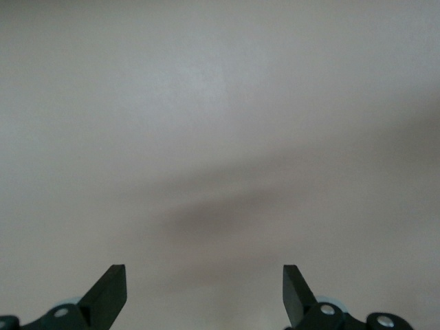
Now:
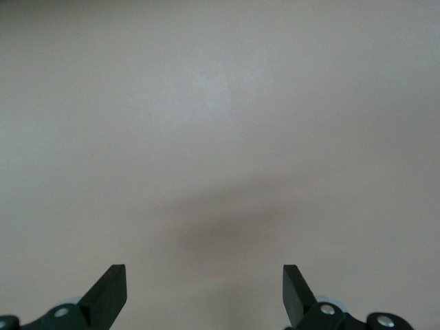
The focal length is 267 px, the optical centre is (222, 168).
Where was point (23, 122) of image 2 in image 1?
[2, 122]
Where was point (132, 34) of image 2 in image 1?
[124, 30]
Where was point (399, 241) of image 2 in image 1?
[390, 248]
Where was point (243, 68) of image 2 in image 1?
[242, 71]
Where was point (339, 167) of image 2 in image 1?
[336, 175]
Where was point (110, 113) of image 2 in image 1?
[99, 114]
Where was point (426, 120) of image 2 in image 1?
[422, 130]
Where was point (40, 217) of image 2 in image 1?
[23, 223]
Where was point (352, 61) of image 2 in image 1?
[353, 68]
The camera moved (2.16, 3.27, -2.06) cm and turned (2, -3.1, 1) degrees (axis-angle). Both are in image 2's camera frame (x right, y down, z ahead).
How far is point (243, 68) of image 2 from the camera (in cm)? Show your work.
In image 1: (242, 71)
Lens distortion: small
With the camera's turn undone = (242, 71) rotated by (-2, 3.1, -1) degrees = (255, 80)
Parallax in x = 255 - 243 = 12 px
Pixels from centre = 255 - 222 = 33 px
Depth = (focal length * move right - pixels from centre * move ahead) / parallax = (267 * 2.16 - 33 * (-2.06)) / 12 = (576.72 - (-67.98)) / 12 = 644.7 / 12 = 53.7 cm
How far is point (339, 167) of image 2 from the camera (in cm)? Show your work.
In image 1: (336, 175)
Lens distortion: small
With the camera's turn undone = (336, 175) rotated by (-2, 3.1, -1) degrees = (354, 182)
Parallax in x = 354 - 339 = 15 px
Pixels from centre = 354 - 222 = 132 px
Depth = (focal length * move right - pixels from centre * move ahead) / parallax = (267 * 2.16 - 132 * (-2.06)) / 15 = (576.72 - (-271.92)) / 15 = 848.64 / 15 = 56.6 cm
